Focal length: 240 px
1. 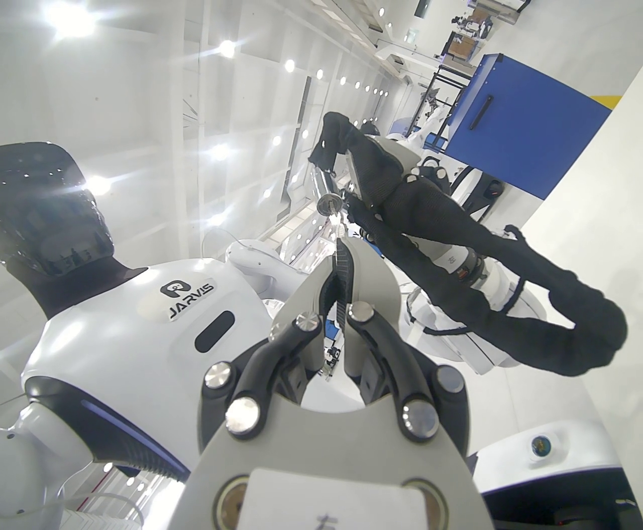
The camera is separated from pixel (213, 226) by 431.5 cm.
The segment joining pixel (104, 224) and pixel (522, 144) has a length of 167.9 cm.
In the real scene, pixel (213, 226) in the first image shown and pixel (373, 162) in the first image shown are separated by 466.9 cm, point to point.
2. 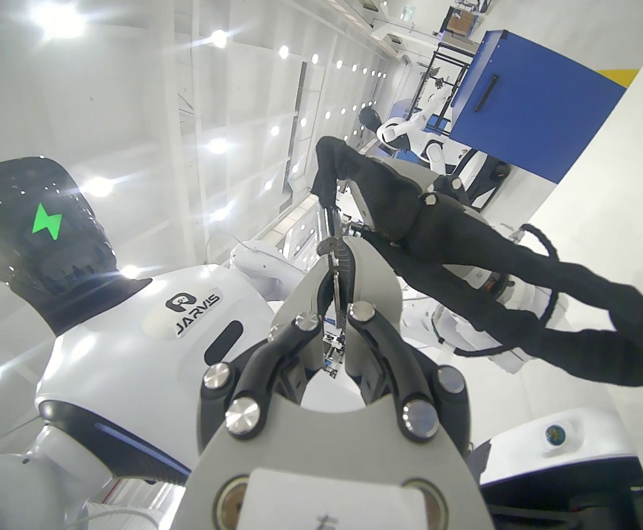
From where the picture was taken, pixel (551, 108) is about 106.8 cm away.
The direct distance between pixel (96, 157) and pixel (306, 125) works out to 403.5 cm.
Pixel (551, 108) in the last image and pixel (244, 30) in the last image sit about 408.8 cm from each other.
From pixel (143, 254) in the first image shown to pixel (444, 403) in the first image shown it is 433.0 cm.
